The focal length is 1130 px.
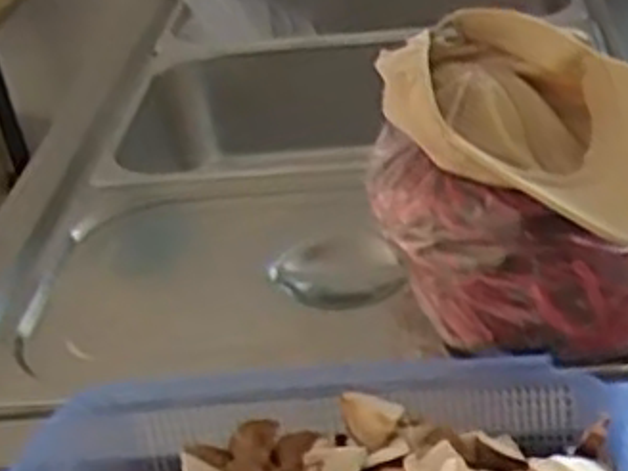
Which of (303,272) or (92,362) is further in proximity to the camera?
(303,272)

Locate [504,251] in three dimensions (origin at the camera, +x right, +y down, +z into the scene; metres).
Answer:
(0.127, 0.011, 0.743)

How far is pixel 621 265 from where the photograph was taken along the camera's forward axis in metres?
0.753

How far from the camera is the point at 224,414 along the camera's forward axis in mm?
733

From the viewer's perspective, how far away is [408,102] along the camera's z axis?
2.491 ft

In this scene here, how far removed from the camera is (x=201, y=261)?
0.934 metres

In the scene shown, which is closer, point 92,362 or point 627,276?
point 627,276

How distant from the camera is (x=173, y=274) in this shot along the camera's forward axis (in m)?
0.921

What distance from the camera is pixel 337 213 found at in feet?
3.182

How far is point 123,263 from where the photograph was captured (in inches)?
36.47

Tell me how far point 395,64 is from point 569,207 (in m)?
0.166

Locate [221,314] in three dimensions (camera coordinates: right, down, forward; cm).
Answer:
(-6.8, 6.0, 87.2)

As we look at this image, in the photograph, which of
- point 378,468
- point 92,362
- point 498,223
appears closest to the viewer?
point 378,468

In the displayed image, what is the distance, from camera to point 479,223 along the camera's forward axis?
0.753 metres

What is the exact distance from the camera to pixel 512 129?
2.585 feet

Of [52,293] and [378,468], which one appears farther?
[52,293]

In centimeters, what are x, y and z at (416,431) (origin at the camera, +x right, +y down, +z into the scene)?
(6.4, 12.1, 69.6)

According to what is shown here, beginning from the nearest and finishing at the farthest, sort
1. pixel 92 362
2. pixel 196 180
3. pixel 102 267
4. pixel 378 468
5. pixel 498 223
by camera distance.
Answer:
pixel 378 468 → pixel 498 223 → pixel 92 362 → pixel 102 267 → pixel 196 180

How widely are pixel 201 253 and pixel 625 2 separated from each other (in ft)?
2.528

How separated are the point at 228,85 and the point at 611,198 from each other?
0.601 meters

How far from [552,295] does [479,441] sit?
13.1 cm

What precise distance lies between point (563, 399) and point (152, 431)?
25.9 cm

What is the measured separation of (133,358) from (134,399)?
0.391 feet
